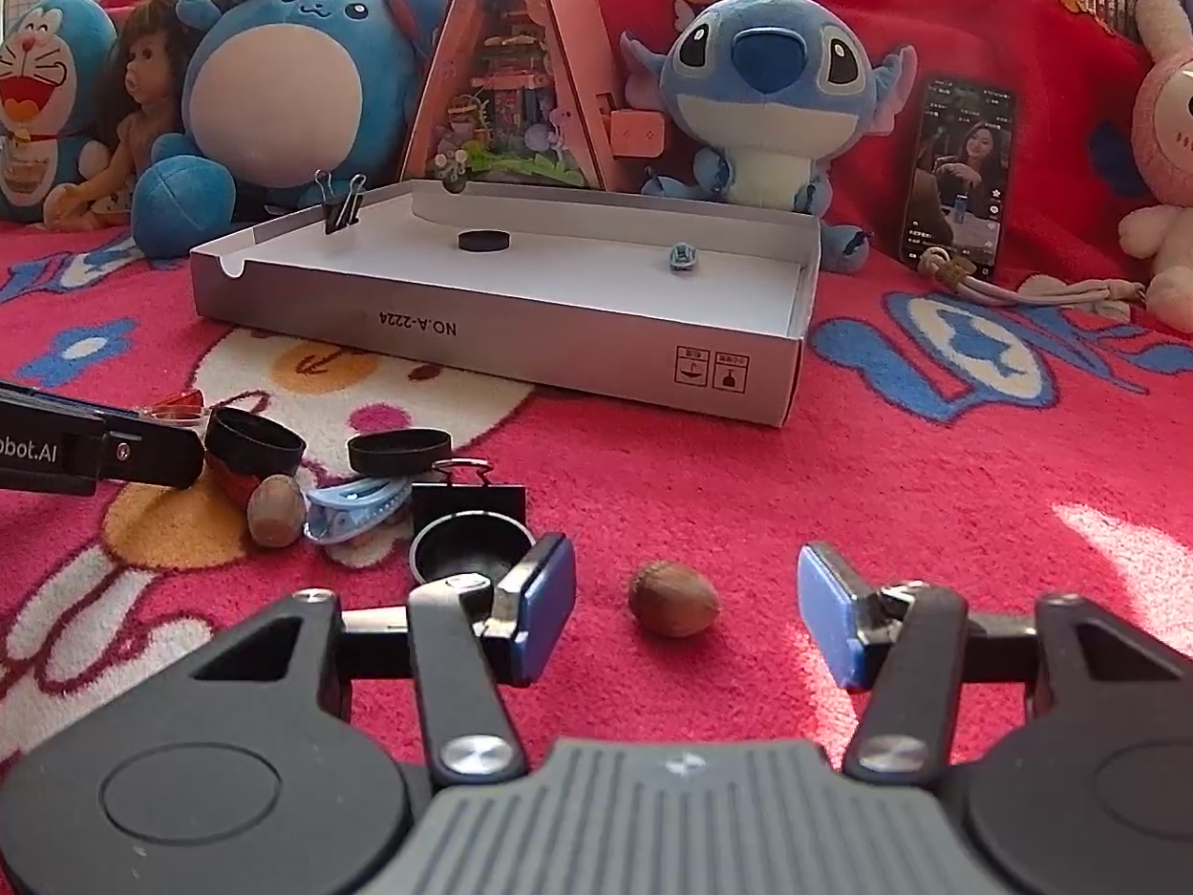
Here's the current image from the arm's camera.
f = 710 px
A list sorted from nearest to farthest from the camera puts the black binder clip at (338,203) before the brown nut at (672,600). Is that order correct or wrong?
Wrong.
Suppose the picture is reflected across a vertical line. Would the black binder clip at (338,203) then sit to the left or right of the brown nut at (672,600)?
Right.
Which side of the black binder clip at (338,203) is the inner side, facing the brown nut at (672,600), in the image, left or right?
Right.
